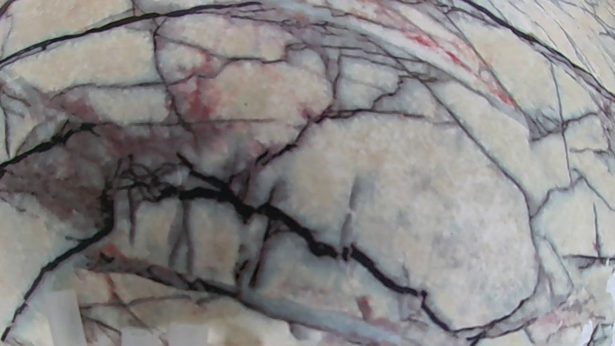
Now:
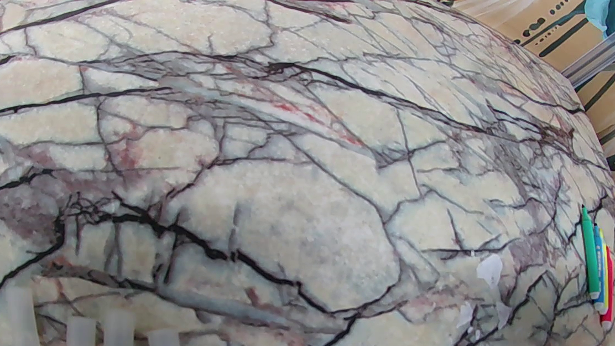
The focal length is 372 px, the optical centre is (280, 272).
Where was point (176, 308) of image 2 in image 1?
[265, 320]
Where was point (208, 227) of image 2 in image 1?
[314, 210]
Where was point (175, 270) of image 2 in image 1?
[265, 270]
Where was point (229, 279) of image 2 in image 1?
[337, 284]
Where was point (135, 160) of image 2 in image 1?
[211, 108]
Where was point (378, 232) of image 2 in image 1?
[523, 228]
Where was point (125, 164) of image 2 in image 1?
[195, 113]
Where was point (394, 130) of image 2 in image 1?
[548, 91]
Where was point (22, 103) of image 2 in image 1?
[52, 36]
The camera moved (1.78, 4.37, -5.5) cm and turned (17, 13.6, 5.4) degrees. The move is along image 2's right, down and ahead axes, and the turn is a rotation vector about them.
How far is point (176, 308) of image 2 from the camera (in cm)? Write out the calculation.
Same point in image 1: (265, 320)
Lens distortion: small
Corrected for the turn = (265, 320) rotated by (-17, -13.6, -5.4) degrees = (179, 451)
Shift in y = 451 - 308 = 143 px
Pixels from centre = 451 - 272 = 179 px
Depth = (focal length * move down - pixels from centre * move ahead) / shift = (372 * 4.37 - 179 * (-5.5)) / 143 = (1625.64 - (-984.5)) / 143 = 2610.14 / 143 = 18.3 cm
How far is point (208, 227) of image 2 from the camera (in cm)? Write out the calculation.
Same point in image 1: (314, 210)
Lens distortion: small
Corrected for the turn = (314, 210) rotated by (-17, -13.6, -5.4) degrees = (224, 323)
Shift in y = 323 - 227 = 96 px
Pixels from centre = 323 - 272 = 51 px
Depth = (focal length * move down - pixels from centre * move ahead) / shift = (372 * 4.37 - 51 * (-5.5)) / 96 = (1625.64 - (-280.5)) / 96 = 1906.14 / 96 = 19.9 cm
